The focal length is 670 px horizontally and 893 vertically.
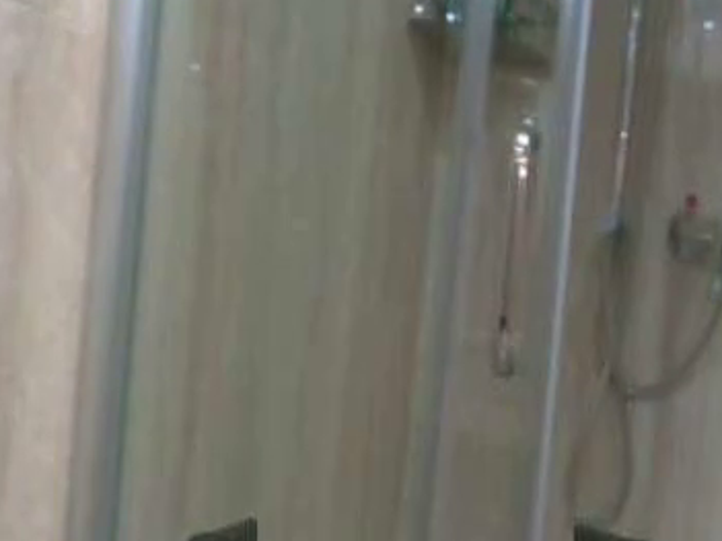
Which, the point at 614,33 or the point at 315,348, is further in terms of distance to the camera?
the point at 614,33

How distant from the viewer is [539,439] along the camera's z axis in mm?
513

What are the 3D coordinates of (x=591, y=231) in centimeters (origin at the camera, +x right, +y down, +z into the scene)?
(43.4, -5.4, 124.5)

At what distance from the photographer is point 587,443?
1225 mm

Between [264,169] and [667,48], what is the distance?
0.924 m

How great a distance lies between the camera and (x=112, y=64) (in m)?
0.674

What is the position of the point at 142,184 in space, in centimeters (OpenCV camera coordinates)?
(-21.4, -6.3, 67.4)

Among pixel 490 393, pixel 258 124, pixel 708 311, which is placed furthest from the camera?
pixel 708 311

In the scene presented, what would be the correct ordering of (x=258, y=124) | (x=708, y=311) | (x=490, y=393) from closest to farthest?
1. (x=490, y=393)
2. (x=258, y=124)
3. (x=708, y=311)

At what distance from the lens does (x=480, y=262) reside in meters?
0.520

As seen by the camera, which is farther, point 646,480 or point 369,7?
point 646,480

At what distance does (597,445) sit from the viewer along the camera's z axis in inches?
47.91

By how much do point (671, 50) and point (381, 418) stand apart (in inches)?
37.77

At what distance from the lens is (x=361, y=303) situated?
0.562 m

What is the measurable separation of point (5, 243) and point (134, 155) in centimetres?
13.3

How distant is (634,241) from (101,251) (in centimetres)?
94.2

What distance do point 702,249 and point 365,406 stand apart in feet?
2.801

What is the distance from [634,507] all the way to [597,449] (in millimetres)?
99

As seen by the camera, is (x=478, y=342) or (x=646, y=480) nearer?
(x=478, y=342)

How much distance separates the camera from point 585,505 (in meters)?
1.215

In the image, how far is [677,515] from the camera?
3.756 ft

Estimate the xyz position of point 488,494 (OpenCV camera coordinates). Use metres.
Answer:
(0.101, 0.133, 0.516)

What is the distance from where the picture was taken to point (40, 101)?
0.622 m
